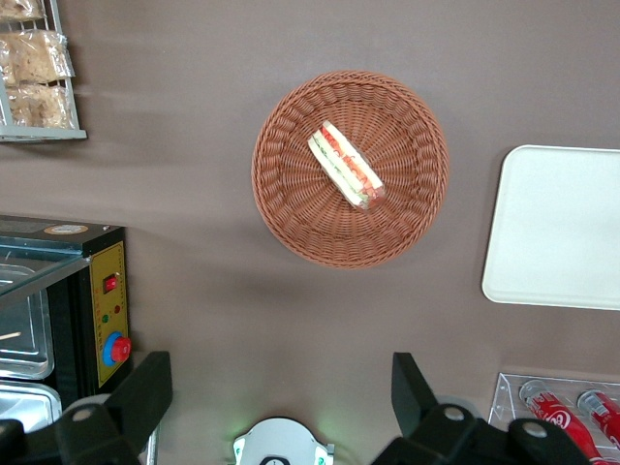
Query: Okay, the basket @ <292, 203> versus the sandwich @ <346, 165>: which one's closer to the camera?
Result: Pretty sure it's the sandwich.
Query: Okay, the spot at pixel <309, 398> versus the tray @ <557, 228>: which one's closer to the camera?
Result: Pretty sure it's the tray @ <557, 228>.
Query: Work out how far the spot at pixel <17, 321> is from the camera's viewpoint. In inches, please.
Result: It's roughly 23.9 in from the lens.
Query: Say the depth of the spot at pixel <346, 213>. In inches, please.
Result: Roughly 24.4 in from the viewpoint.
